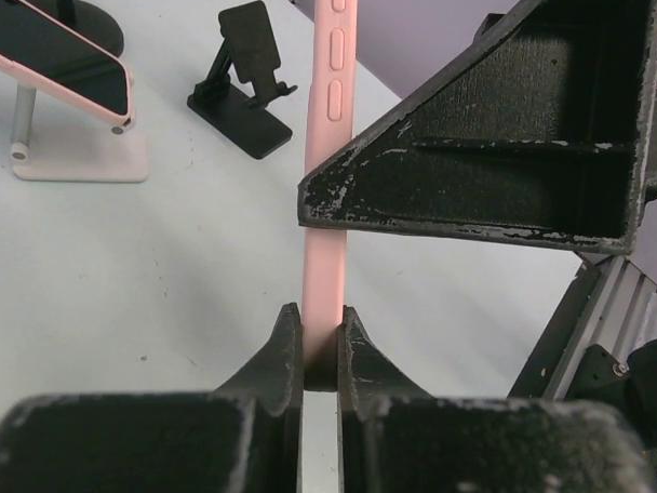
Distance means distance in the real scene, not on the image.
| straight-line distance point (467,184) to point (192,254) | 319 millimetres |
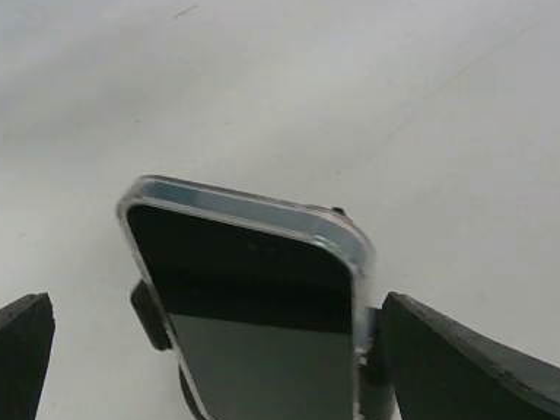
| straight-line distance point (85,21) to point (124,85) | 77 millimetres |
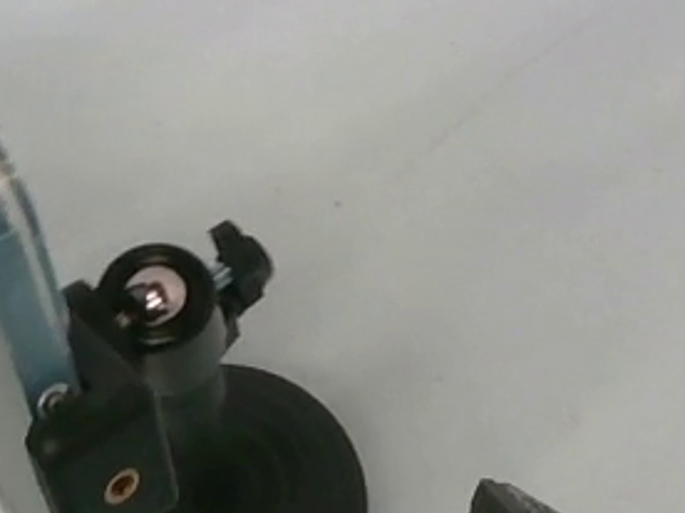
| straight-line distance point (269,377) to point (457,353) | 79 millimetres |
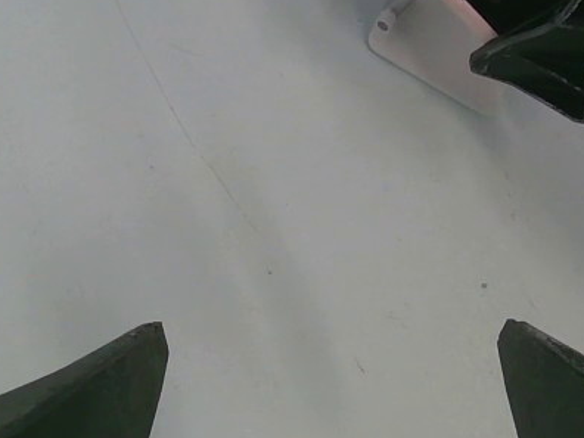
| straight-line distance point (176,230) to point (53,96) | 124 millimetres |
